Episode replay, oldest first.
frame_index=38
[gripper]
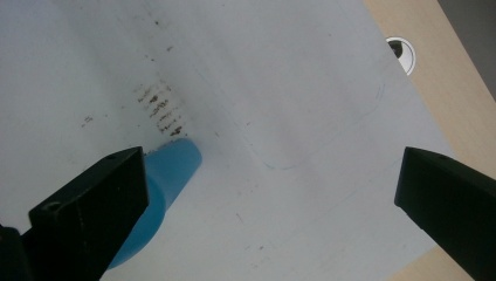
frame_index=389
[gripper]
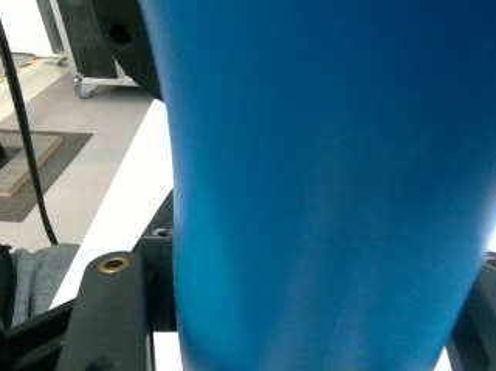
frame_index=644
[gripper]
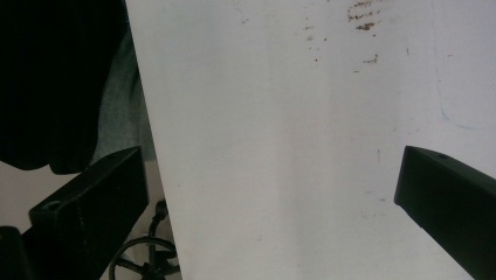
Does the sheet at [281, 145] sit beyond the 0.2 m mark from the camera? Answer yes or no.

yes

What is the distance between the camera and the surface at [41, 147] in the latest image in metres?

~0.336 m

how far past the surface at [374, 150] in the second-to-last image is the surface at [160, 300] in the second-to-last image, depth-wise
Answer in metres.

~0.038 m

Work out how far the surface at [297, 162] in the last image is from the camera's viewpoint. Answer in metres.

~0.270 m

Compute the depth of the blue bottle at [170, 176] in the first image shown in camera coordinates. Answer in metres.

~0.204 m

